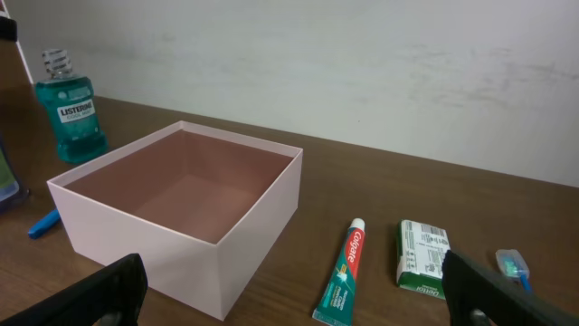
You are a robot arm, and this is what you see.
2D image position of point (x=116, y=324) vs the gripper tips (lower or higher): lower
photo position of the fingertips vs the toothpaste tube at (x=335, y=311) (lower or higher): higher
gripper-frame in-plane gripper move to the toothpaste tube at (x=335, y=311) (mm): right: 43, down: 161
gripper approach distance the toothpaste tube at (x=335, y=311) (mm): 113
